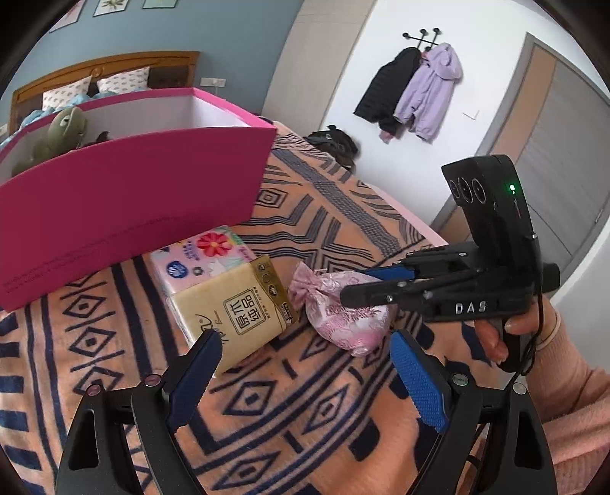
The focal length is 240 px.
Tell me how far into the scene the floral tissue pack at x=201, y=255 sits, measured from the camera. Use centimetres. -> 16.2 centimetres or so.
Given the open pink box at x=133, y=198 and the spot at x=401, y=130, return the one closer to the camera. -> It looks like the open pink box at x=133, y=198 is nearer.
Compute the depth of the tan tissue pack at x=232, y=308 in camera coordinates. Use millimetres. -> The camera is 134 millimetres from the tan tissue pack at x=232, y=308.
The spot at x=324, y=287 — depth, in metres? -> It's 0.183 metres away.
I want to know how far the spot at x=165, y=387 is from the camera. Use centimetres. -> 6.2 centimetres.
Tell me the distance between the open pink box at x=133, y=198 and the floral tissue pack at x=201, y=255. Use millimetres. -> Estimated: 70 millimetres.
